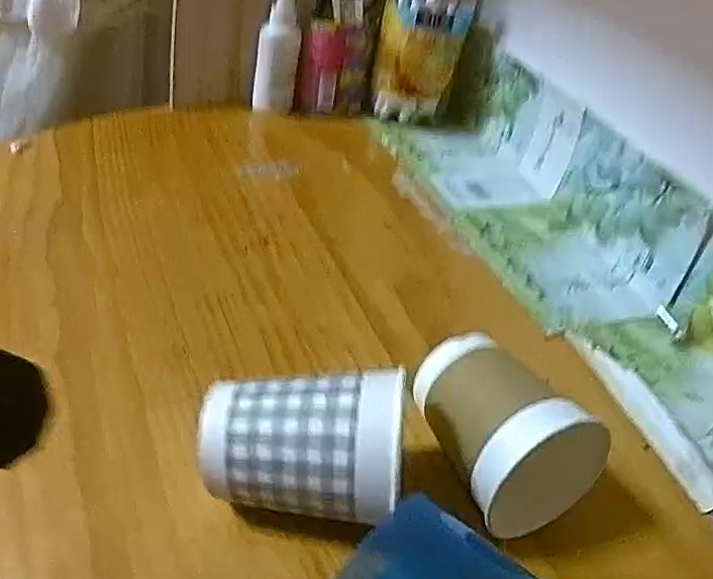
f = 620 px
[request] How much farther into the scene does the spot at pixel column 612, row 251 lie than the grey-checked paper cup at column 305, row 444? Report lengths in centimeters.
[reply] 22.2
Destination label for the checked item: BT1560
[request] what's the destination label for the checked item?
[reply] The destination label for the checked item is BT1560.
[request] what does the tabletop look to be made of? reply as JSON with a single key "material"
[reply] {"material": "wood"}
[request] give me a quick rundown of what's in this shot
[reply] Two patterned or banded cups are lying on their sides on a wood-grain table, with a blue object poking in at the bottom edge. A white bottle, a pink container and a colourful yellow package stand at the back. Along the right side there's a folded, illustrated board with green and pale blue scenery.
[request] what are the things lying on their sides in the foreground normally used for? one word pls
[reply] Drinking
